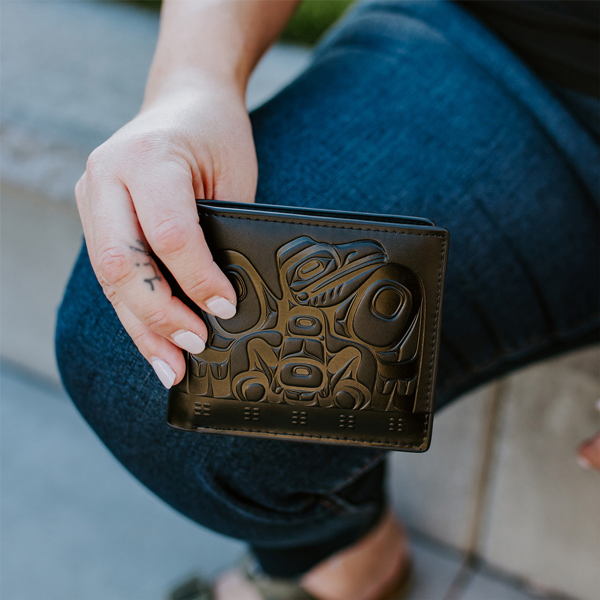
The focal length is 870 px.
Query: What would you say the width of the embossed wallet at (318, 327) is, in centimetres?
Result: 11.3
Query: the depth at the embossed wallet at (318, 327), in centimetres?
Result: 35.5
